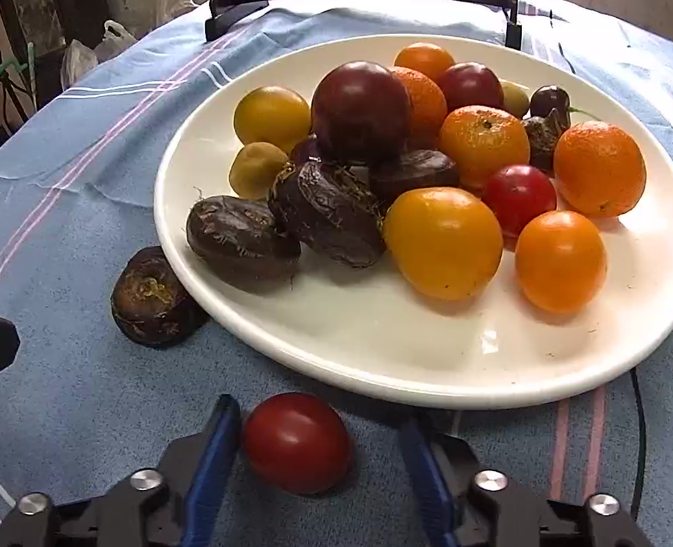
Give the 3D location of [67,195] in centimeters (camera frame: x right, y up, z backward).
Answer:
(-18.2, 5.7, -22.4)

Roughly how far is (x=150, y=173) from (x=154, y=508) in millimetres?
207

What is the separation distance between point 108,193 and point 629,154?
27.3 cm

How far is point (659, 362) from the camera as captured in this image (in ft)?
0.40

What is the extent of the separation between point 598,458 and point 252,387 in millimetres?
125

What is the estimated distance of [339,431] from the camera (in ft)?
0.34

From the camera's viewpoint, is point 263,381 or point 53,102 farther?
point 53,102

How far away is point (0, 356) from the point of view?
90 millimetres

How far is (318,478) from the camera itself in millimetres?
97

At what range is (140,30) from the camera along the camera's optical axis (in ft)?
3.52

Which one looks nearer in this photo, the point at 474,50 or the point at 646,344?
the point at 646,344

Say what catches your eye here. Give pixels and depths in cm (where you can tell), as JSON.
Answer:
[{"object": "white plate", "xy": [448, 353], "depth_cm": 12.6}, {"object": "red tomato", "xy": [296, 442], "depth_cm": 9.8}, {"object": "thin cable", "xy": [642, 445]}, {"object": "dark brown fruit", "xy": [152, 298], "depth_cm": 14.1}]

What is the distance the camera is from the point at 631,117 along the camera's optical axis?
170mm

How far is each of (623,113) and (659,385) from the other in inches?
6.06

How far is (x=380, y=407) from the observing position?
125mm

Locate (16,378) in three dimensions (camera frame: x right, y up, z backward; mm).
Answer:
(-151, -47, -139)

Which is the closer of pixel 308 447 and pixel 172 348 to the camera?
pixel 308 447

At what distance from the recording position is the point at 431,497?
0.08 meters
